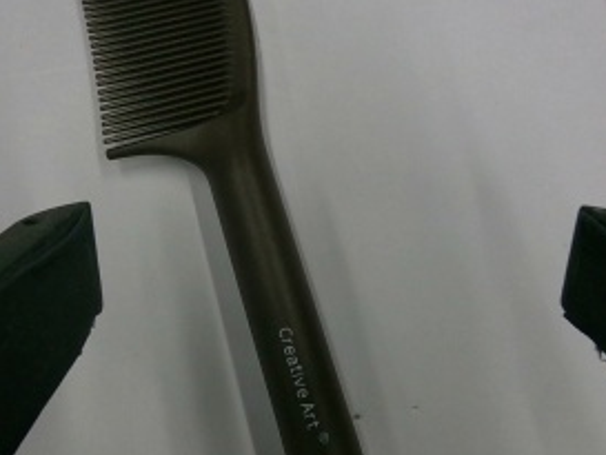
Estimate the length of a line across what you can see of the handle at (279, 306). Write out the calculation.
Real size ≈ 1.8 cm
Opposite edges: (247, 317), (311, 296)
Apparent size = √((311 - 247)² + (317 - 296)²) = 67 px
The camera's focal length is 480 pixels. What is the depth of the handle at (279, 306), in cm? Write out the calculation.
Depth = focal length · real size / apparent size = 480 · 1.8 / 67 = 12.9 cm
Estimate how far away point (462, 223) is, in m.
0.158
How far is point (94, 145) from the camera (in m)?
0.147
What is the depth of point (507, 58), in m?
0.176
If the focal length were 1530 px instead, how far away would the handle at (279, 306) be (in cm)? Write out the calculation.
Depth = focal length · real size / apparent size = 1530 · 1.8 / 67 = 41.1 cm
